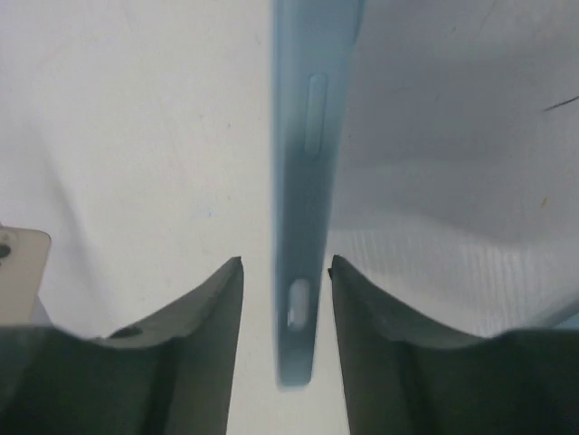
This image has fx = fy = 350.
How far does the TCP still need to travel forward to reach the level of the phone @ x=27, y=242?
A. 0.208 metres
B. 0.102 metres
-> B. 0.102 metres
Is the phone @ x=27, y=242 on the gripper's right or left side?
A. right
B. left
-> B. left
